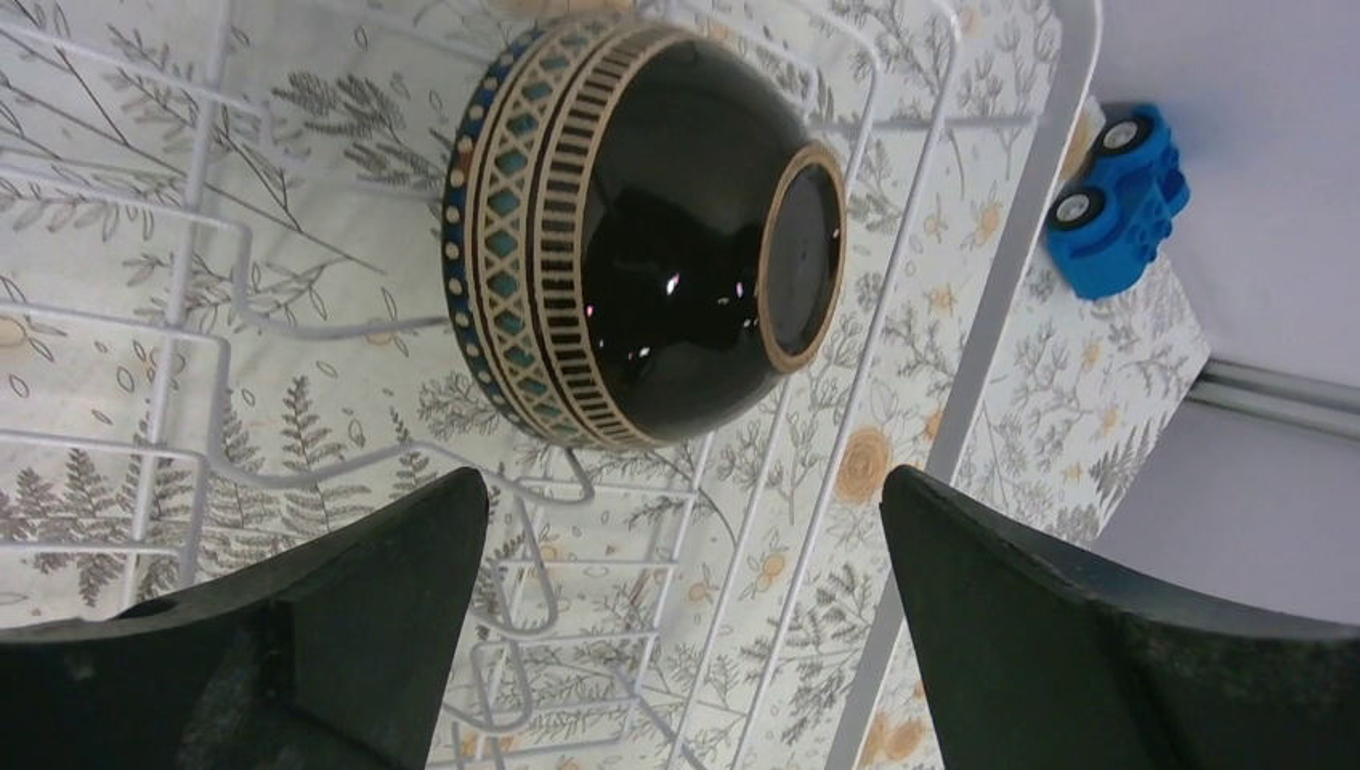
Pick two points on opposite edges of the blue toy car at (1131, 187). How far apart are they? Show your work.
Real size ≈ 9.0 cm
Edges: (1070, 284), (1170, 127)
Size in pixels = sqrt((1170 - 1070)^2 + (284 - 127)^2) = 186 px
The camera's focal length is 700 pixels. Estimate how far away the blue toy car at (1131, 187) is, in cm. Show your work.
Distance from the camera = focal length * real size / size in pixels = 700 * 9.0 / 186 = 33.9 cm
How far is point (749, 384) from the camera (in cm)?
16.1
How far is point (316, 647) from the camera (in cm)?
8.2
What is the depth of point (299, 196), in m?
0.199
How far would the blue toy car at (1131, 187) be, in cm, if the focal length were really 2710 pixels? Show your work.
Distance from the camera = focal length * real size / size in pixels = 2710 * 9.0 / 186 = 131.1 cm
